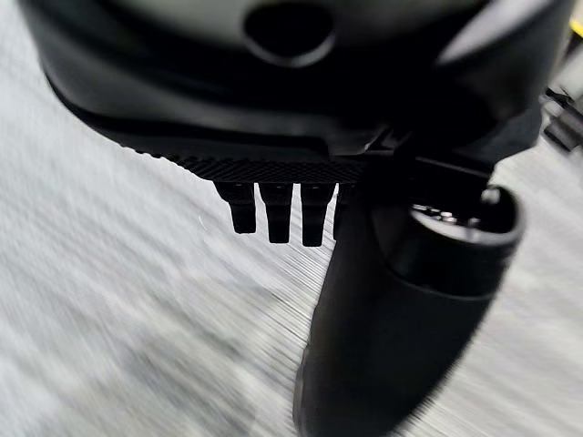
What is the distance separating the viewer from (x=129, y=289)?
0.779 feet

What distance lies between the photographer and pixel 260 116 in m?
0.052

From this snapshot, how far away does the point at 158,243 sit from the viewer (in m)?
0.271

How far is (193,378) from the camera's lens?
216mm

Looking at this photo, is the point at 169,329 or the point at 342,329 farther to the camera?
the point at 169,329

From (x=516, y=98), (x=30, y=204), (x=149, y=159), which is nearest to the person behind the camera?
(x=516, y=98)

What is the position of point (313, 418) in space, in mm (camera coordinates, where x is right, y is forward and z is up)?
(2, 86, -59)

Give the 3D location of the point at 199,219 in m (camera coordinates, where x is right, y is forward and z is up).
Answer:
(-0.117, 0.301, 0.009)

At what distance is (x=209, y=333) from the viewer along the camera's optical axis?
238 mm

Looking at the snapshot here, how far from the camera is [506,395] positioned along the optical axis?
0.976 feet

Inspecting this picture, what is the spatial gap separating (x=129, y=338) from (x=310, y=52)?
25.0 centimetres

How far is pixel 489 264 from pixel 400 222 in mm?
17

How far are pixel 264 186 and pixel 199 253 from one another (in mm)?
198

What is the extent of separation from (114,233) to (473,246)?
0.981 ft

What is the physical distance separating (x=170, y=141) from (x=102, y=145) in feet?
1.105

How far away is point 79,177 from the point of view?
0.283 m

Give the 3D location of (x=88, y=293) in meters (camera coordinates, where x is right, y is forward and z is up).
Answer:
(-0.177, 0.225, -0.054)

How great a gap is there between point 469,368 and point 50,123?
0.543 m

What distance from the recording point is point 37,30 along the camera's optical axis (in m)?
0.042

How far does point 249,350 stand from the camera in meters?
0.241

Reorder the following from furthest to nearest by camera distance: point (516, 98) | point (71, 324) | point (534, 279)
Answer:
point (534, 279), point (71, 324), point (516, 98)

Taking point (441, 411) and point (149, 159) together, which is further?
point (149, 159)

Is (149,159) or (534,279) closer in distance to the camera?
(149,159)
